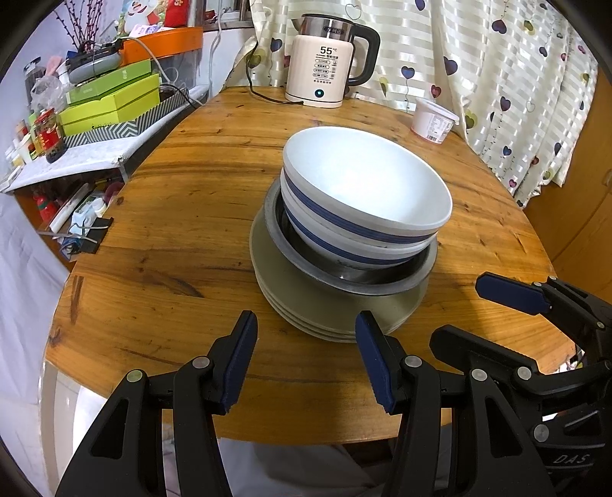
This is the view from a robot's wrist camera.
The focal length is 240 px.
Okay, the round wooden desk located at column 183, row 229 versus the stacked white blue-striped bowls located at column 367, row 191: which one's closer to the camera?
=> The stacked white blue-striped bowls
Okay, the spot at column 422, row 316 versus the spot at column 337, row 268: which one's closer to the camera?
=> The spot at column 337, row 268
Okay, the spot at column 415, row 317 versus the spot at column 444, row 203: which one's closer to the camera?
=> The spot at column 444, row 203
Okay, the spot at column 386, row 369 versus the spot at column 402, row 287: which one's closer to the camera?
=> The spot at column 386, row 369
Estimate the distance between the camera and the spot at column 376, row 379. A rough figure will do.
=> Approximately 8 cm
